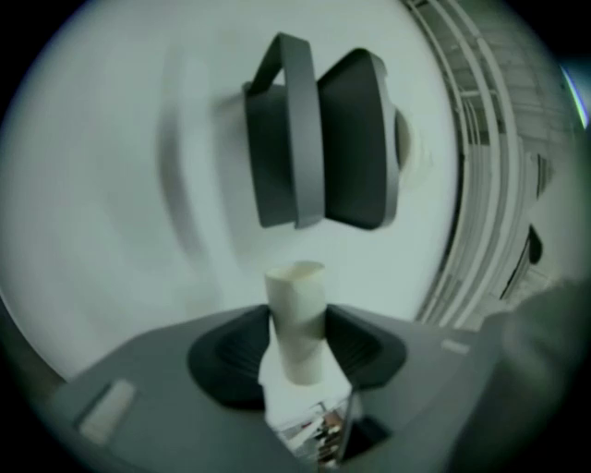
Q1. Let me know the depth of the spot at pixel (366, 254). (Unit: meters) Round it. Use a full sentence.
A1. The spot at pixel (366, 254) has a depth from the camera of 0.27 meters.

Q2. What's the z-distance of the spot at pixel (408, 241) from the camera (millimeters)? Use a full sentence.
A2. The camera is separated from the spot at pixel (408, 241) by 365 millimeters.

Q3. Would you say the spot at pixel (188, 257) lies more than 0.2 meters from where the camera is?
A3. No.

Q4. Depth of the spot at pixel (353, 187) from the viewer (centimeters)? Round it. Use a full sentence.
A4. The spot at pixel (353, 187) lies at roughly 12 centimeters from the camera.

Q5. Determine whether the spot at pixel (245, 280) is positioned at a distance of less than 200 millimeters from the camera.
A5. Yes.

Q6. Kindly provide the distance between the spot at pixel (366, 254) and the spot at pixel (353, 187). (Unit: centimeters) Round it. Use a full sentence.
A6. As the crow flies, the spot at pixel (366, 254) to the spot at pixel (353, 187) is 19 centimeters.

